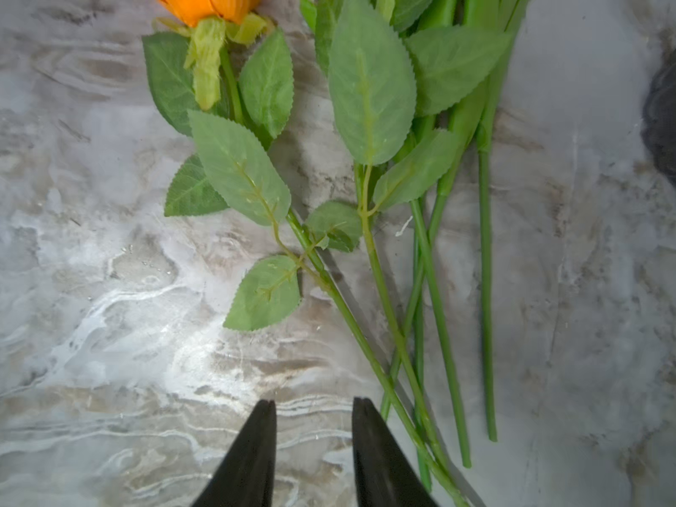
From the tips of the fingers, how far is it to the crossed stems at column 398, row 347 (meters)?
Answer: That's about 0.084 m.
